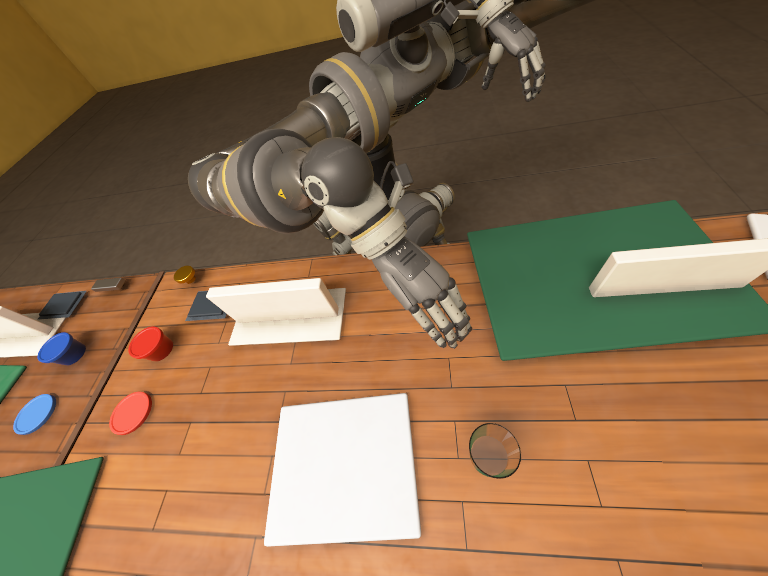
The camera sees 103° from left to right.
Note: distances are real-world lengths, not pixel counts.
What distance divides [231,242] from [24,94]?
4410 millimetres

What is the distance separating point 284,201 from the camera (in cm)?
34.0

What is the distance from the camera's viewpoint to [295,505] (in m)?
0.517

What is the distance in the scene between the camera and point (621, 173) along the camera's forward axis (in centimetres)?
182.2

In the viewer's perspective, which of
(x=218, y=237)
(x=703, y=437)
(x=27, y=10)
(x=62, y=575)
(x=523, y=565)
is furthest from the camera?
(x=27, y=10)

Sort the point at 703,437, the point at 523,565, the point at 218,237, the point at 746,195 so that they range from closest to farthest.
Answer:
the point at 523,565 < the point at 703,437 < the point at 746,195 < the point at 218,237

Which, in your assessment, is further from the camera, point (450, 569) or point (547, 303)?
point (547, 303)

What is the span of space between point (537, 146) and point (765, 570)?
7.363ft

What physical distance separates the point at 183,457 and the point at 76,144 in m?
4.979

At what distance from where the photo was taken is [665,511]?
0.439m

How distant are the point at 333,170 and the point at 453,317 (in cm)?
19.6

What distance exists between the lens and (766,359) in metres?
0.519

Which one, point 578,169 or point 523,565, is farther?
point 578,169

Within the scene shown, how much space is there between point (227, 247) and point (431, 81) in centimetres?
184.8

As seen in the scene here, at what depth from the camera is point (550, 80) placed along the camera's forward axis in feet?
8.303

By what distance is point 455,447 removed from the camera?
531 millimetres

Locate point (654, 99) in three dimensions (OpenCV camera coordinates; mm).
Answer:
(1911, -1332, 2147)

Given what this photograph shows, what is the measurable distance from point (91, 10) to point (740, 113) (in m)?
6.782

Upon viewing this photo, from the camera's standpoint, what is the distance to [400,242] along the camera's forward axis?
332 millimetres

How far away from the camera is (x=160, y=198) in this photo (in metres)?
2.633

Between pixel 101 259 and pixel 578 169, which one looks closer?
pixel 578 169

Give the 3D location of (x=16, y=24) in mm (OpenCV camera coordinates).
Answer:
(-4612, -3307, 3813)

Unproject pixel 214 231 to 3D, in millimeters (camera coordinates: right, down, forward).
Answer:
(-1248, -416, 2237)
